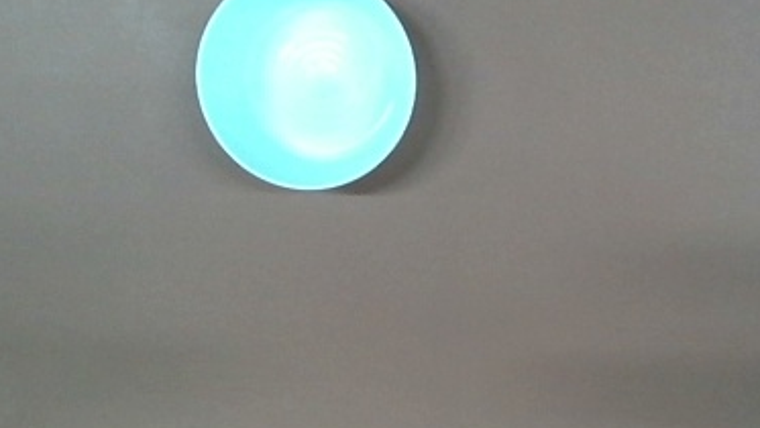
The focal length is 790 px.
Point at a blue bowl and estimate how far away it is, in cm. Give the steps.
Position in the image: (306, 76)
Edges: (194, 78), (416, 78)
Span in the image = 416 - 194 = 222 px
True span ≈ 12.4 cm
Depth = focal length * true span / span in the image = 790 * 12.4 / 222 = 44.1 cm
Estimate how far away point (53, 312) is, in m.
0.501
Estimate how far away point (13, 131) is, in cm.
48.3
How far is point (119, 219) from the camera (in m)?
0.490
